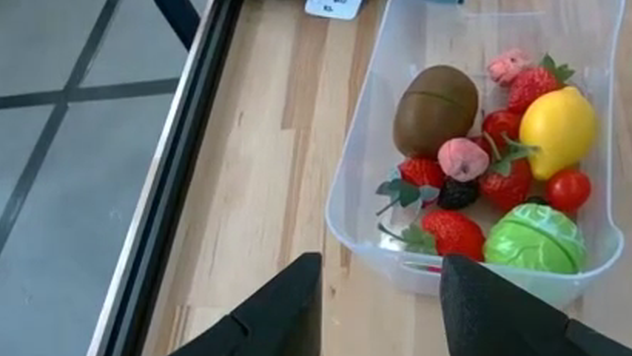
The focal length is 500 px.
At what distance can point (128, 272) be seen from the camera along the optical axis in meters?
0.359

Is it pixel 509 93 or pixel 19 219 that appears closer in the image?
pixel 509 93

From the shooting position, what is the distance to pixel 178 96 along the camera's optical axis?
17.51 inches

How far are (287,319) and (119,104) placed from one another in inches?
79.10

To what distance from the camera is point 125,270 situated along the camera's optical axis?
0.361m

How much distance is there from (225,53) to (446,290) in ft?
1.355

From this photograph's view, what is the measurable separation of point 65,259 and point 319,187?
1.483 metres

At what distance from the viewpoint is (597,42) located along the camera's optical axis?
35.3 cm

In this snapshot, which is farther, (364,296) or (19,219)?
(19,219)

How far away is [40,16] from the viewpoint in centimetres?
245.7

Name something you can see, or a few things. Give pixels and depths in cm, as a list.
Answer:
- brown kiwi (435,107): 30.7 cm
- yellow lemon (557,130): 27.5 cm
- green ball (537,238): 23.4 cm

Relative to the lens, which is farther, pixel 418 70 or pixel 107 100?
pixel 107 100

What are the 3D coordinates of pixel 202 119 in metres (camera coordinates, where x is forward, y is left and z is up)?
(0.430, 0.095, 0.049)

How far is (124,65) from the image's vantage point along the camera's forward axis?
2037 mm

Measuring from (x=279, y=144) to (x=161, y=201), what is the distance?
0.100 m

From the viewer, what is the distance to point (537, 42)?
1.201 feet

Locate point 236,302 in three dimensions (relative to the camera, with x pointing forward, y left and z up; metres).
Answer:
(0.335, 0.053, -0.084)

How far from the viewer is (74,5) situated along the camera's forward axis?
2411 millimetres
